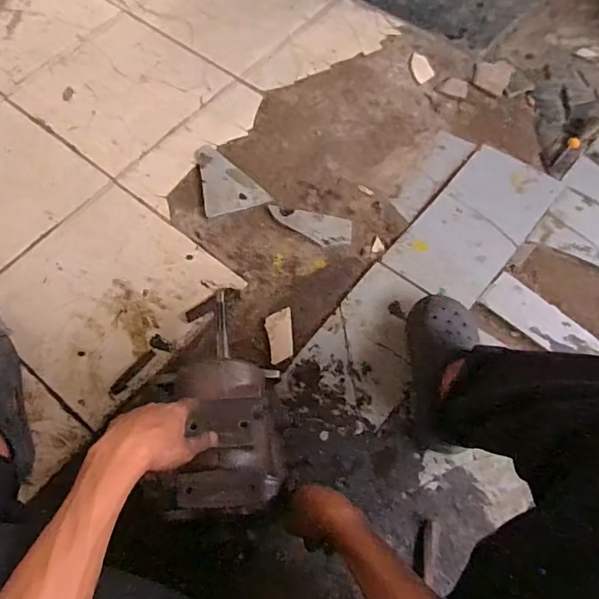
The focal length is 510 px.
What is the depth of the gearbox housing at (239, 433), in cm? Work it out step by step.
Endpoints: (225, 359), (225, 514)
Physical size ≈ 20.7 cm
Size in the image = 514 − 359 = 155 px
Distance = focal length × physical size / size in the image = 510 × 20.7 / 155 = 68.1 cm
